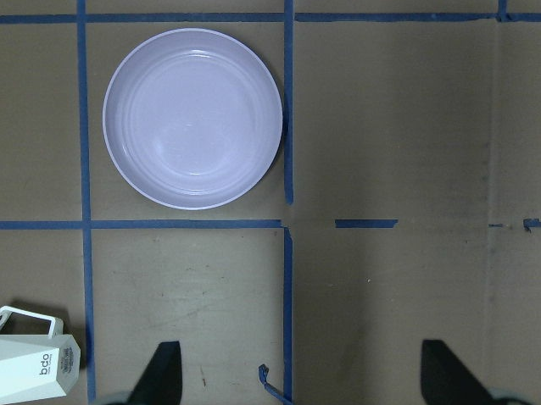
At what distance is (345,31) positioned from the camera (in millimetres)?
450

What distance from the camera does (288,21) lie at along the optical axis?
0.450m

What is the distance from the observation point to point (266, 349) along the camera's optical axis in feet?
1.565

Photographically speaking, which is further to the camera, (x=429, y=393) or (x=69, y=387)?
(x=69, y=387)

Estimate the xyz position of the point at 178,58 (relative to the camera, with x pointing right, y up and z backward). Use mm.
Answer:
(-105, 164, -449)

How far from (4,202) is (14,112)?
107 mm

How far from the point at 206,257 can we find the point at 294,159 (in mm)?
157

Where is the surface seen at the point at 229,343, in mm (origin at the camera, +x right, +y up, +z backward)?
(-50, -172, -477)

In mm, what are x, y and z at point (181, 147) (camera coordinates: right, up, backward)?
(-103, 65, -458)

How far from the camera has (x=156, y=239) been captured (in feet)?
1.541

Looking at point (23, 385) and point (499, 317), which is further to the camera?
point (499, 317)

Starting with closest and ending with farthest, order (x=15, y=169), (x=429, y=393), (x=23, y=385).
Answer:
(x=429, y=393), (x=23, y=385), (x=15, y=169)

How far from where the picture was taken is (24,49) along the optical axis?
1.497ft

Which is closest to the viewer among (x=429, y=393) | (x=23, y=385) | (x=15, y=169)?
(x=429, y=393)

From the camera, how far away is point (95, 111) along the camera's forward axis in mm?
460

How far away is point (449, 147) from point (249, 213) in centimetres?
24.7

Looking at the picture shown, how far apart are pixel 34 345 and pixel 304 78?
0.424m

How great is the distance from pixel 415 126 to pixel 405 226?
11.8 cm

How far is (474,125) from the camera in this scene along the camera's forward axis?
0.455m

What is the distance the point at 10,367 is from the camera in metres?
0.418

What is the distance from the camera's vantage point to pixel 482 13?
447 millimetres

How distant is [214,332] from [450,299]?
0.288 meters

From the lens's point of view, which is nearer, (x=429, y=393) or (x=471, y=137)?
(x=429, y=393)
